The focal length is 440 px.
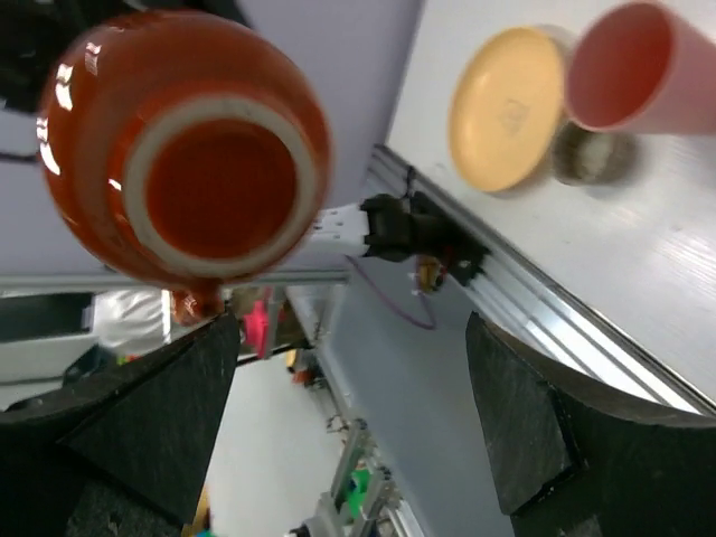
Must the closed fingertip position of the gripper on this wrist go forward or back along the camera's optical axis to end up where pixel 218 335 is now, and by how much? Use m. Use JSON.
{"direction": "back", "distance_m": 0.021}

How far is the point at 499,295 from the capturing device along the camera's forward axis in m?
0.59

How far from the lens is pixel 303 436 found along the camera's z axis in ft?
8.78

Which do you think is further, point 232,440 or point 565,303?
point 232,440

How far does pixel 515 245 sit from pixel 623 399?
0.51 m

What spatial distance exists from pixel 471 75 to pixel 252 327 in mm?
1268

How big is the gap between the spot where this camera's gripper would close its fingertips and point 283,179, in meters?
0.05

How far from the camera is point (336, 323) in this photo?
1.09m

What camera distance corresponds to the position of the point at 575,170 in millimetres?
471

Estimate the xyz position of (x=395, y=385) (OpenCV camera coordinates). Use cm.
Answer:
(5.4, 22.6, 83.4)

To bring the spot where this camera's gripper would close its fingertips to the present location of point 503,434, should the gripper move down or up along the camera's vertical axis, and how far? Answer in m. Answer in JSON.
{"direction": "down", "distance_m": 0.022}

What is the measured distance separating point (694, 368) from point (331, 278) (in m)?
0.72

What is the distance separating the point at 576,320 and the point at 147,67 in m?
0.48

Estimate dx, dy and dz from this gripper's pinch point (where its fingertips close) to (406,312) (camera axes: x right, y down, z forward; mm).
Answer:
(77, 65, 650)

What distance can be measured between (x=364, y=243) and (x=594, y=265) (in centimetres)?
28.2

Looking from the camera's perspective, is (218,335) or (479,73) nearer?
(218,335)

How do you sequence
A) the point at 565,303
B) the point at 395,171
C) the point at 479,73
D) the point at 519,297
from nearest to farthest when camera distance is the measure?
the point at 565,303
the point at 519,297
the point at 479,73
the point at 395,171

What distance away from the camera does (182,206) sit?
0.12 metres

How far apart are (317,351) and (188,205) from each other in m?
1.11

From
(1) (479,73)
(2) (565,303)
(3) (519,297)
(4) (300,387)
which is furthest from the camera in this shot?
(4) (300,387)

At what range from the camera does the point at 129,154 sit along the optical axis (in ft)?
0.35

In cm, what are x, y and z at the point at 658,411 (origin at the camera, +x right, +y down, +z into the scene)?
(4.6, 2.3, 6.9)

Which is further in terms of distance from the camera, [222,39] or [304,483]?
[304,483]

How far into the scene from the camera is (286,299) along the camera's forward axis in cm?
151.2

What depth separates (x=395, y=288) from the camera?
832 millimetres

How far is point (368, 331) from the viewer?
0.93m

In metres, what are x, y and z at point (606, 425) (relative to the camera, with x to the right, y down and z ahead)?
(0.033, 0.022, 0.060)
